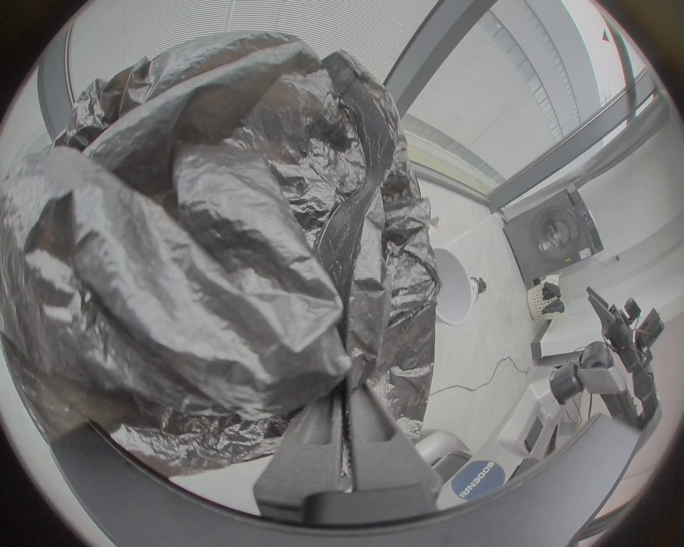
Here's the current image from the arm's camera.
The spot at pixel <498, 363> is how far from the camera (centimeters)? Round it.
83 cm from the camera.

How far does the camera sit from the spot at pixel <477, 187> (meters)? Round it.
I'd estimate 1.30 m.

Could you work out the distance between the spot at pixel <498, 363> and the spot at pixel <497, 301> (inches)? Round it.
I get 16 in.

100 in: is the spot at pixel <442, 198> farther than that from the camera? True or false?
False.

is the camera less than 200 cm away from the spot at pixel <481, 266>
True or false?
True.

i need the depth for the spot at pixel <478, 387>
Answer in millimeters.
The depth is 717 mm.

